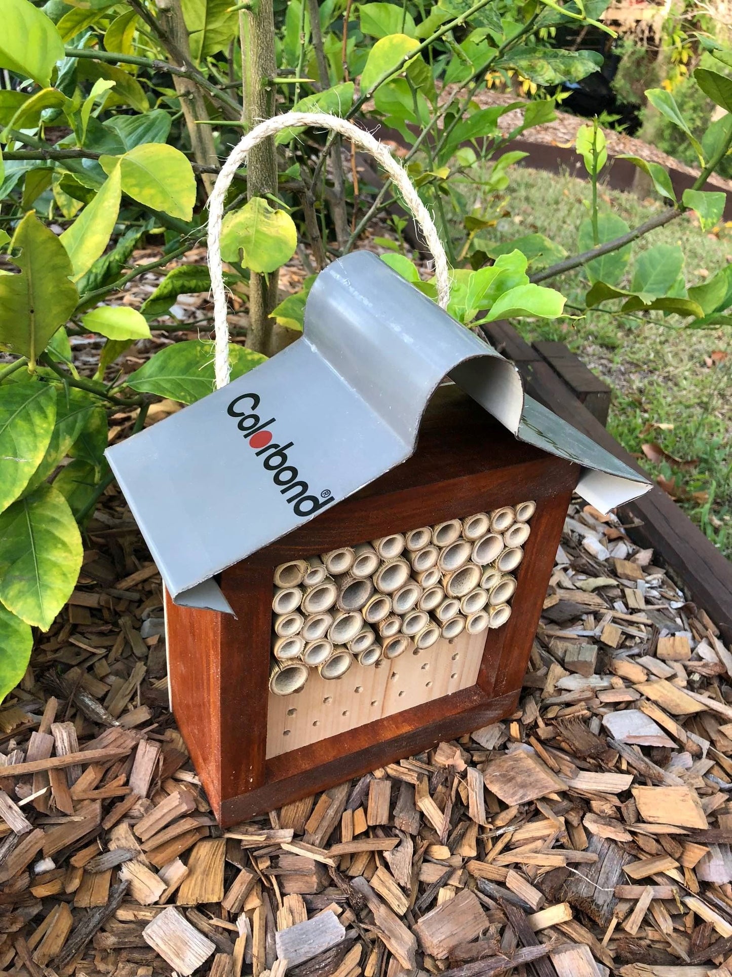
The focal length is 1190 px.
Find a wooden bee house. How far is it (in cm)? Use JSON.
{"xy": [355, 542], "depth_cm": 61.2}
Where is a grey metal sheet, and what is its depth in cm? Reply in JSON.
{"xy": [321, 427], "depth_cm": 58.3}
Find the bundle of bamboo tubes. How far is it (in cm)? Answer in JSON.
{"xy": [394, 595], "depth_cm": 65.5}
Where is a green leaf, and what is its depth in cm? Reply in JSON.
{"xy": [188, 370], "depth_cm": 72.5}
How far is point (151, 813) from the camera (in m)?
0.704
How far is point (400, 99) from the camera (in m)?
0.878
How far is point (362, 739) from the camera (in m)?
0.729
